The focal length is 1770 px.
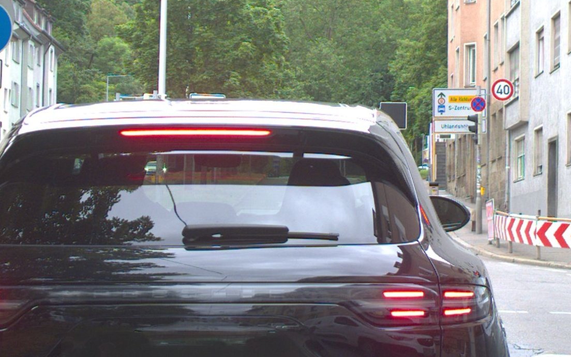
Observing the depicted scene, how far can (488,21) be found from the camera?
211 feet

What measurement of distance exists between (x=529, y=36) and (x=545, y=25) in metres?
1.94

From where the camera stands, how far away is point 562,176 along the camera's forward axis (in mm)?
46217

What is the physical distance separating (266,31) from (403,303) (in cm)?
5696

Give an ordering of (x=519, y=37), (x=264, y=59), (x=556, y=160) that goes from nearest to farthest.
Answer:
(x=556, y=160) → (x=519, y=37) → (x=264, y=59)

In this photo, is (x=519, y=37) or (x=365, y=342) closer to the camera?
(x=365, y=342)

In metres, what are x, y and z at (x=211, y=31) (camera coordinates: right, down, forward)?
(-2.54, -4.99, 60.45)

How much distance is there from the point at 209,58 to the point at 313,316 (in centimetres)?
5728

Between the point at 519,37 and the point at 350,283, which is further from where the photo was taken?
the point at 519,37

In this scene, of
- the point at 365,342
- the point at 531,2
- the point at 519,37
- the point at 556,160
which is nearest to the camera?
the point at 365,342

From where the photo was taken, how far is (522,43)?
177 ft

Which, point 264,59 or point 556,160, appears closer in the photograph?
point 556,160

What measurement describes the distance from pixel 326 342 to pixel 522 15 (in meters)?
49.9

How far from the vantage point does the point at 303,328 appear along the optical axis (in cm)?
490

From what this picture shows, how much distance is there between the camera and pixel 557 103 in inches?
1870

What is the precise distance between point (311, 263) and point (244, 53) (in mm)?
56328

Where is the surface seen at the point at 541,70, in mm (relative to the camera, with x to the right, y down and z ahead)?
(7249, -3040, 50091)

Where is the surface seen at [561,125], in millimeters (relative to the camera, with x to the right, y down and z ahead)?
(7208, -1363, 46203)

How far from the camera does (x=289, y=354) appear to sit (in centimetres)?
487

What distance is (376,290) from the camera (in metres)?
4.99

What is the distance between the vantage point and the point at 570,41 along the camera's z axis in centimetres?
4591

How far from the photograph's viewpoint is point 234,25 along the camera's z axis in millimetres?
64507

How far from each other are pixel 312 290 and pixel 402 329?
30 cm
